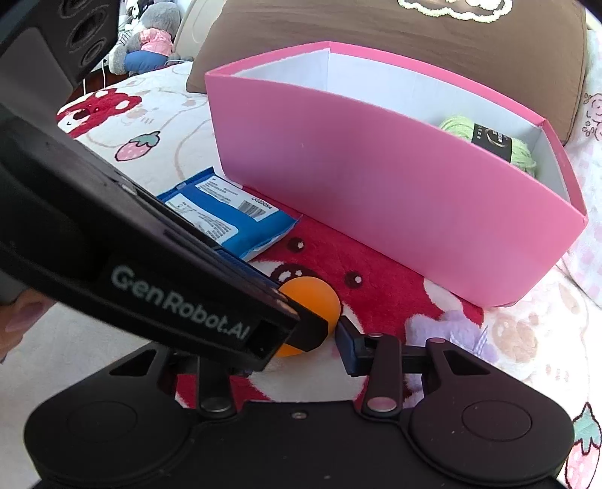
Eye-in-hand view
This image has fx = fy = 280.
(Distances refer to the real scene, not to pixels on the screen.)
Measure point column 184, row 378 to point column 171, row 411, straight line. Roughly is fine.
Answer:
9 cm
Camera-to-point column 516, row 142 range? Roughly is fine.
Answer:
19 cm
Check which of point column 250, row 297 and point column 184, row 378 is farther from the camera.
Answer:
point column 184, row 378
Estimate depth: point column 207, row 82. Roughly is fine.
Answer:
18 cm
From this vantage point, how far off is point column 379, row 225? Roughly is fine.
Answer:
19 cm
